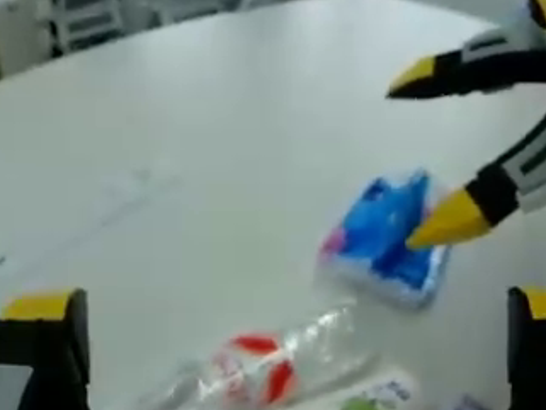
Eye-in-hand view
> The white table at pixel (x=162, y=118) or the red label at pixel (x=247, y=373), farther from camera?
The white table
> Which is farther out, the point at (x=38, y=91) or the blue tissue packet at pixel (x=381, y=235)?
The point at (x=38, y=91)
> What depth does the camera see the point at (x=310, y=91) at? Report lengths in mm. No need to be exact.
596 mm
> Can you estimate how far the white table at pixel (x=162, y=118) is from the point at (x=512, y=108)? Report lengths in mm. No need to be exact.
647 mm
